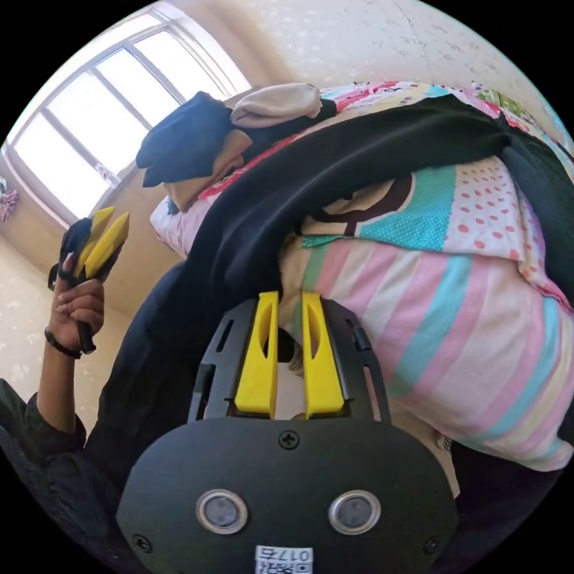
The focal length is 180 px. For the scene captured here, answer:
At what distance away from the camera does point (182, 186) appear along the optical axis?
0.383m

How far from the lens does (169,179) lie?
0.374m

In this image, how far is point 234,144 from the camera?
38.0 centimetres

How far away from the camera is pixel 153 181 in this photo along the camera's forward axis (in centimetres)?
37.0

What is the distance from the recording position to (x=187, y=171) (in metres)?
0.372
